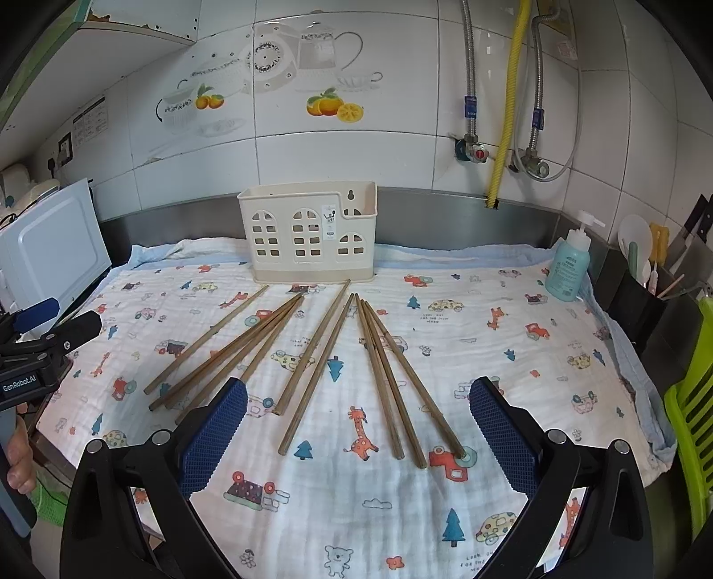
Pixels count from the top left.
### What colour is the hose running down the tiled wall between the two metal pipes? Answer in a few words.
Bright yellow

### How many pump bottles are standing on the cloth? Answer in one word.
One

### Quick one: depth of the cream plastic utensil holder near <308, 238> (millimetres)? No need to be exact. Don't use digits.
Three hundred seventy-one millimetres

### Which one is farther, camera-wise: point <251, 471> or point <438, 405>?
Point <438, 405>

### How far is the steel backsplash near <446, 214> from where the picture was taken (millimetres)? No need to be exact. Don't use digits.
Four hundred eighty millimetres

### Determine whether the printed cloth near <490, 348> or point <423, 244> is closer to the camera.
The printed cloth near <490, 348>

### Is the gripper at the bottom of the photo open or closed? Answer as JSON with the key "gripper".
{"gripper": "open"}

